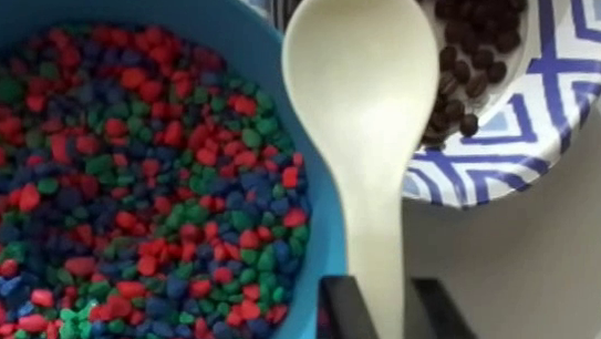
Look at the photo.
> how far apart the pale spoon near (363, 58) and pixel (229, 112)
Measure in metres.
0.105 metres
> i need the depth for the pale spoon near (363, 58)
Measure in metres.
0.199 metres
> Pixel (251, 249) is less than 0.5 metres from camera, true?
yes
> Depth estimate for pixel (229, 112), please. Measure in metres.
0.296 metres
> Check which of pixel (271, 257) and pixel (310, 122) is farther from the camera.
pixel (271, 257)
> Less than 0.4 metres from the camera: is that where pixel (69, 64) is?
yes
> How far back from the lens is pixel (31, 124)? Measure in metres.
0.289 metres
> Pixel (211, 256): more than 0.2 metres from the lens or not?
yes
